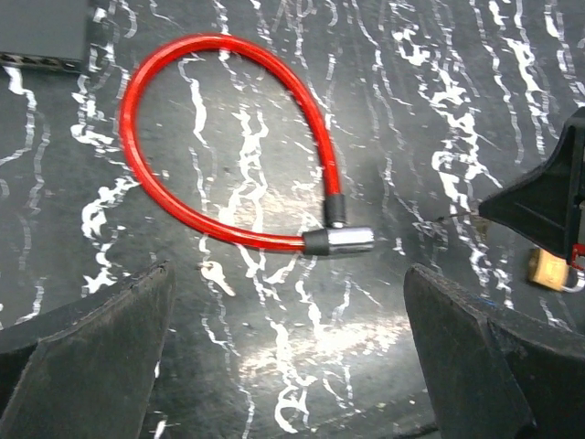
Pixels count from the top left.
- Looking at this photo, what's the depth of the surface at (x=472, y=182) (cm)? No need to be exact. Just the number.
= 39
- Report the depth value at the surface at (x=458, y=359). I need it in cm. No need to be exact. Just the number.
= 10
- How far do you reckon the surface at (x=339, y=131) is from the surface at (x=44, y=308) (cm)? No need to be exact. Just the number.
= 29
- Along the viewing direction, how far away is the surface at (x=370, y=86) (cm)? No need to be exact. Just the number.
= 39
